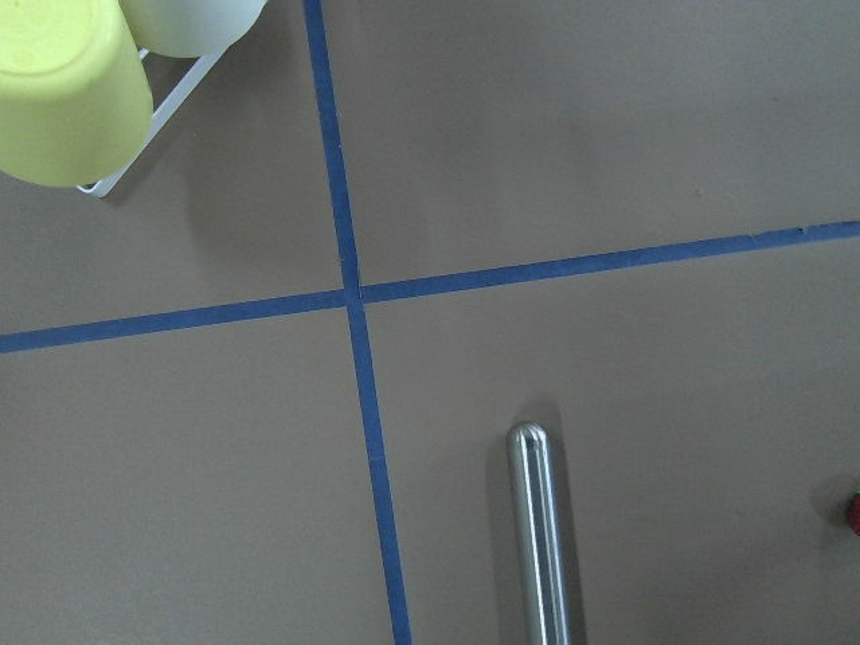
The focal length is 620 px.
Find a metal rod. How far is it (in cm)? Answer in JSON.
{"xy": [535, 511], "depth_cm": 35.0}
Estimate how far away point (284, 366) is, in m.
0.349
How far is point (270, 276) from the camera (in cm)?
34.7
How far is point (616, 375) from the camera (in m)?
0.362
